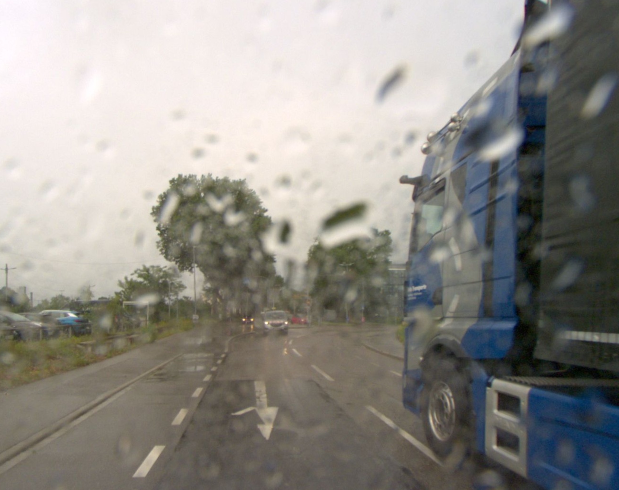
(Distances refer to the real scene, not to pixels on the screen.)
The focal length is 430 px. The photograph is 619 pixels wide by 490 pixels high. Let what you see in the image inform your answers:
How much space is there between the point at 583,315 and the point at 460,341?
1.43 meters

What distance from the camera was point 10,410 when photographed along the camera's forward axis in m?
6.29

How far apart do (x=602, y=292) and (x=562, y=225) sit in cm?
50

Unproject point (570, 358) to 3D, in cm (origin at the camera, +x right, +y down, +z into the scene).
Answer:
(159, 73, 290)

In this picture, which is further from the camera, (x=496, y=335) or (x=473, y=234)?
(x=473, y=234)

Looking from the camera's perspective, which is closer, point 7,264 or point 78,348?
point 78,348

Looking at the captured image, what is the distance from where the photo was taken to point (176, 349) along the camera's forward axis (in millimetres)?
18515

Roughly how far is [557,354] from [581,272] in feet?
1.76

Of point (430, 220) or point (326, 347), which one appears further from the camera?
point (326, 347)

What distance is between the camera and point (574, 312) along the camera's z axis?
9.66 ft

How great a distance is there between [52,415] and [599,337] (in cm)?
703

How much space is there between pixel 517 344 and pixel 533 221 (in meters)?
0.89

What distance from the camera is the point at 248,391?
8.90 meters

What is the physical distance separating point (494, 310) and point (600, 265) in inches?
31.7

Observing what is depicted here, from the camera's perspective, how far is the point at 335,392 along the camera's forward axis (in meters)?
8.04

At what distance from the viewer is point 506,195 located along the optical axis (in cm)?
381

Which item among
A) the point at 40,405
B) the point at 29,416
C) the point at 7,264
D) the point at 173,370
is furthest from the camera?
the point at 7,264

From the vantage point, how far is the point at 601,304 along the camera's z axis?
3.13 m

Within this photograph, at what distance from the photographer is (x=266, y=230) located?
6584 centimetres

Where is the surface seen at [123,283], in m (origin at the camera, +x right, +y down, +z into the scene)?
(-18.42, 3.62, 40.14)

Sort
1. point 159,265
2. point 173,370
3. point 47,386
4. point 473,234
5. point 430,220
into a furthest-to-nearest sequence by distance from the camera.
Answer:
1. point 159,265
2. point 173,370
3. point 47,386
4. point 430,220
5. point 473,234

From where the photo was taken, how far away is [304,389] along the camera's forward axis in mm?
8198

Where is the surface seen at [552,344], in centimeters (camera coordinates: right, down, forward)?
(156, 67, 306)
